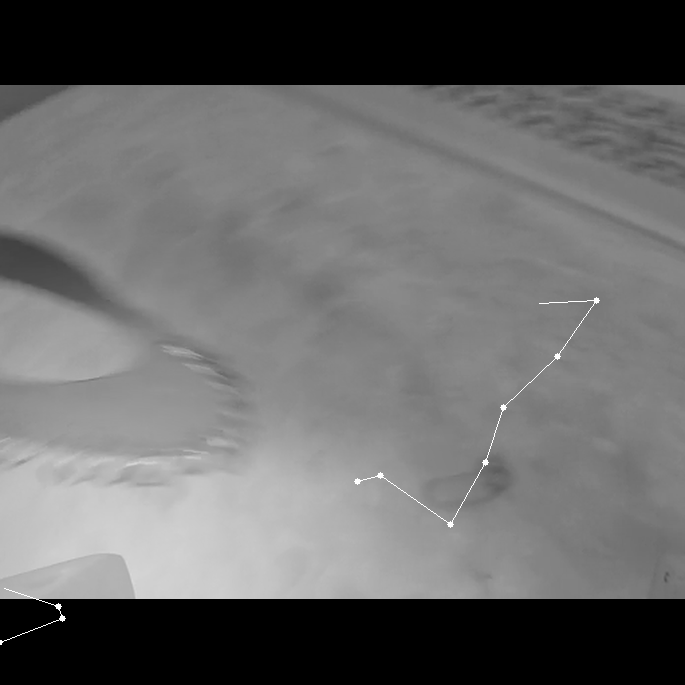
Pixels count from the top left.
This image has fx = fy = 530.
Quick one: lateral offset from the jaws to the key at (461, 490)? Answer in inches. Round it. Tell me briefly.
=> 2 in right to line up with the key at (461, 490).
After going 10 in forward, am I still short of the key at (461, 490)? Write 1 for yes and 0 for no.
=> 0
